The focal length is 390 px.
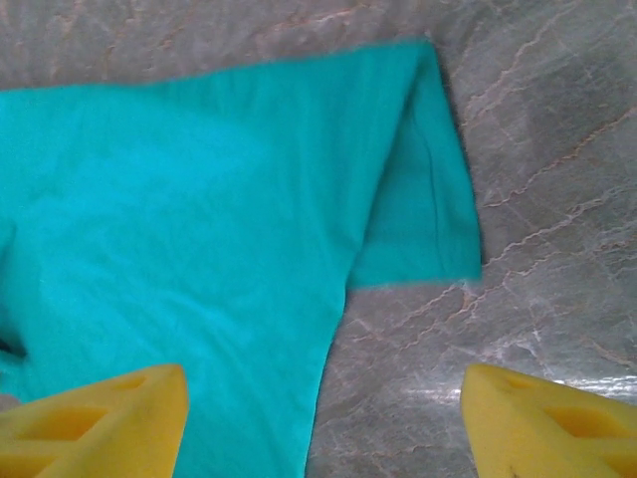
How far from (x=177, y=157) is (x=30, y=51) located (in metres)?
0.147

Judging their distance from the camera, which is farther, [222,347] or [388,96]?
[222,347]

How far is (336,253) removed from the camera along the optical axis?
0.182m

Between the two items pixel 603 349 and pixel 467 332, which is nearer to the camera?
pixel 603 349

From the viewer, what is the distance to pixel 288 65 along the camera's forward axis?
16.7 cm

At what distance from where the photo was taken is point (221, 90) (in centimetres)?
18.7

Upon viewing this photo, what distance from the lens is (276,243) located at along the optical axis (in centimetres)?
19.9

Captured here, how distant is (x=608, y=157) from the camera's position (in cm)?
12.2

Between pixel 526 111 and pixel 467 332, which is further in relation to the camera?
pixel 467 332

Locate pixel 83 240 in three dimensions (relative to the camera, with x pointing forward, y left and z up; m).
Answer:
(0.294, 0.182, -0.004)

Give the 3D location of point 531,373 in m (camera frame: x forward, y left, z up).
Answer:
(0.154, -0.084, -0.055)

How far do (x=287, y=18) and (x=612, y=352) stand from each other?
17.9cm

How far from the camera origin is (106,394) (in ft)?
0.244

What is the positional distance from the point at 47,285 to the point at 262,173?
0.282 meters

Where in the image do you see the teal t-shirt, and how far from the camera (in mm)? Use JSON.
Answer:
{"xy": [199, 249], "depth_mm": 229}

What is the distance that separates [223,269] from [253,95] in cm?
9.9

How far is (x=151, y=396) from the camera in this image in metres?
0.077

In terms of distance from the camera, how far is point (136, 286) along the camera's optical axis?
27.5 centimetres
